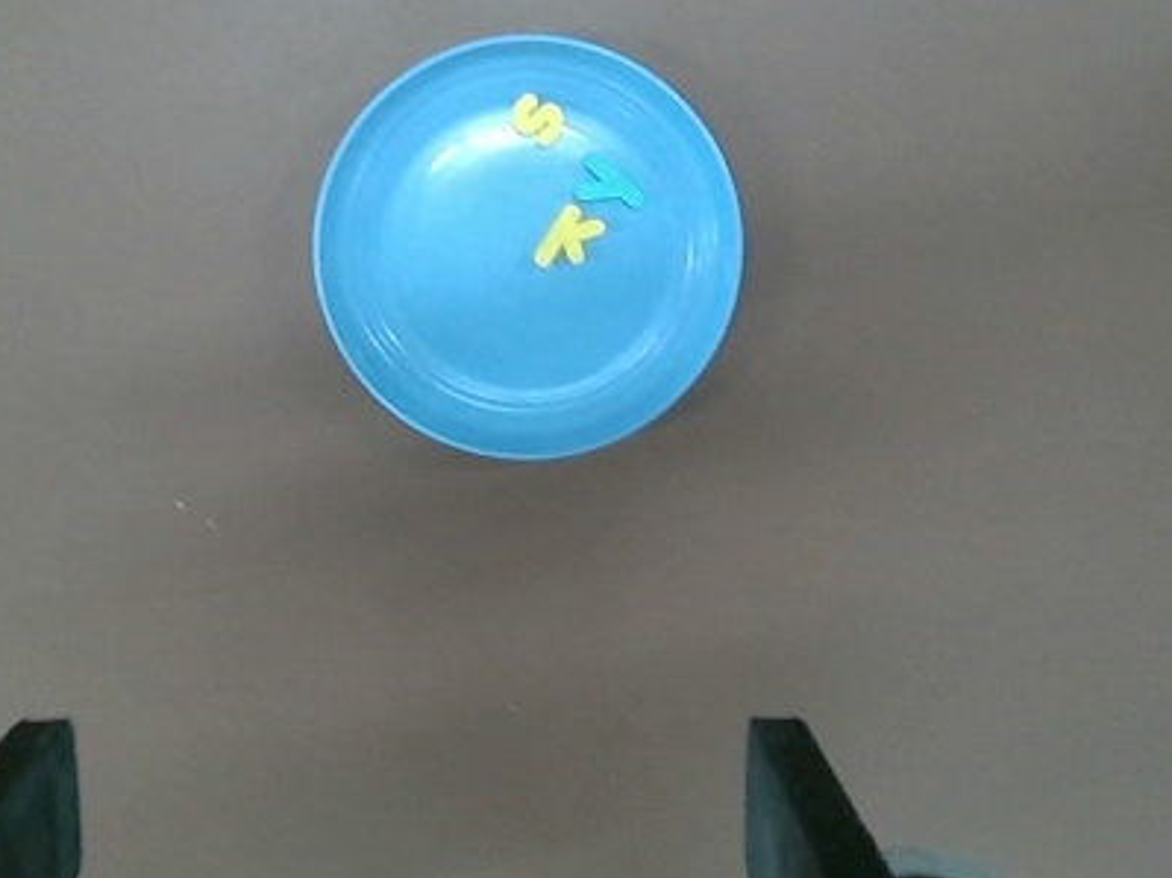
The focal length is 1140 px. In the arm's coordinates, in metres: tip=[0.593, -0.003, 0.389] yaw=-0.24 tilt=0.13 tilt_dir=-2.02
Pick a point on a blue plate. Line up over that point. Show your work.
Blue plate: pixel (527, 212)
Going straight down, the gripper lands at: (488, 270)
Error right in the picture ≈ 0.019 m
Error up in the picture ≈ 0.027 m
Picture right, in the arm's axes = (cos(yaw), sin(yaw)) = (cos(-0.24), sin(-0.24)) = (0.971, -0.238)
Picture up, in the arm's axes = (-sin(yaw), cos(yaw)) = (0.238, 0.971)
Move = error right × picture right + error up × picture up = 0.019 × (0.971, -0.238) + 0.027 × (0.238, 0.971) = (0.025, 0.022) m
Target = tip + move = (0.593, -0.003) + (0.025, 0.022) = (0.618, 0.019) m
Distance to move = √(0.025² + 0.022²) = 0.033 m
Lined up before moving (within 0.02 m)? 0.033 ≥ 0.02, so no
